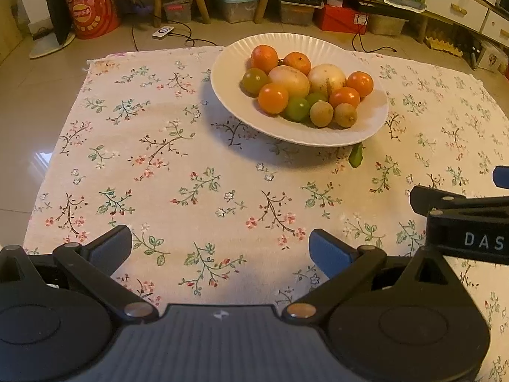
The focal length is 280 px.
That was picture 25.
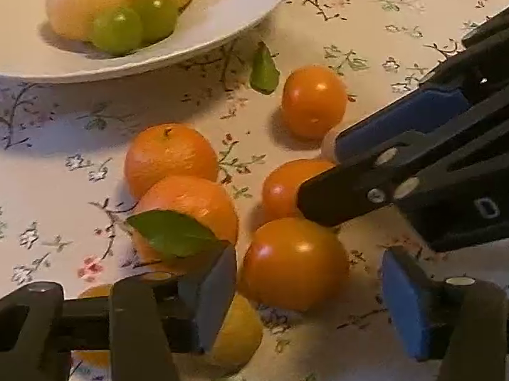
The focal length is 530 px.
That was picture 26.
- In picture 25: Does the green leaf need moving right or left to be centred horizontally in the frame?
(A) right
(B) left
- B
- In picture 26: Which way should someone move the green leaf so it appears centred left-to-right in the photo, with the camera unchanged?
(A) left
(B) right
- B
